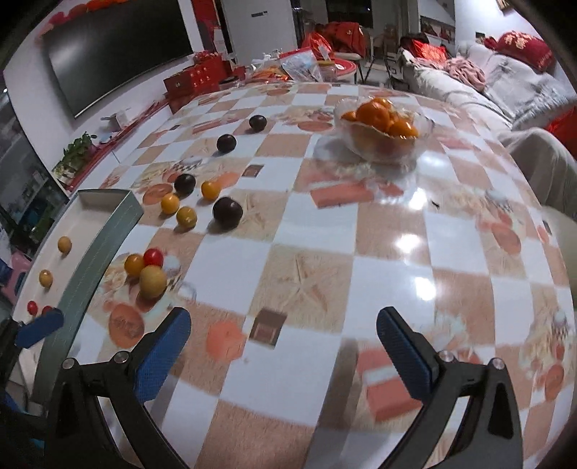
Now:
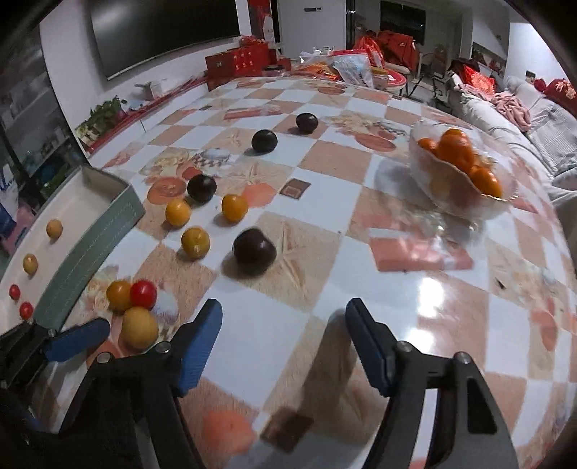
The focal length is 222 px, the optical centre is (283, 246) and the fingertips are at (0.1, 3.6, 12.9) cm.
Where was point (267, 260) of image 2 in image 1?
[237, 215]
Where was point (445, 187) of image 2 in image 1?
[367, 143]
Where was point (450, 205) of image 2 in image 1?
[376, 156]
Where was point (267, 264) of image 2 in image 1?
[238, 219]
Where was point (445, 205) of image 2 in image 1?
[371, 156]
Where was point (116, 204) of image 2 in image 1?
[120, 208]
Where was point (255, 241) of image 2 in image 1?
[227, 203]
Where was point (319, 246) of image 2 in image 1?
[273, 202]
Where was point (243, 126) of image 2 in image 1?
[209, 135]
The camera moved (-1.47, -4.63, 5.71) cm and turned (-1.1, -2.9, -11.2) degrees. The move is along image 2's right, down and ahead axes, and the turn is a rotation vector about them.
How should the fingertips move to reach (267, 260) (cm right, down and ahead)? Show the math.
Match in image 1: (237, 215)
Lens distortion: small
With the camera's turn undone = (237, 215) rotated by (1.1, 2.9, 11.2) degrees = (256, 204)
Parallax in y = 204 - 260 = -56 px
Pixels from centre = 204 - 246 = -42 px
Depth = (focal length · move down - pixels from centre · move ahead) / parallax = (222 · (-4.63) - (-42) · 5.71) / (-56) = (-1027.86 - (-239.82)) / (-56) = -788.04 / (-56) = 14.1 cm
Right of the camera = (x - centre x) · depth / focal length = (267 - 283) · 14.1 / 222 = -1.0 cm
Down from the camera = (y - centre y) · depth / focal length = (260 - 246) · 14.1 / 222 = 0.9 cm
From the fingertips = (right, down, depth) - fingertips = (-1.0, 0.9, 14.1) - (0.1, 3.6, 12.9) = (-1.1, -2.7, 1.2) cm
Between the fingers? no
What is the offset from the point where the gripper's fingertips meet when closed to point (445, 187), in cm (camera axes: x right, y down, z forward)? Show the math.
Match in image 1: (367, 143)
Lens distortion: too large to triangulate
Depth ≈ 13.8 cm
Right of the camera ≈ 13.0 cm
Down from the camera ≈ -4.8 cm
From the fingertips = (right, down, depth) - fingertips = (13.0, -4.8, 13.8) - (0.1, 3.6, 12.9) = (12.9, -8.4, 0.9) cm
Between the fingers? no
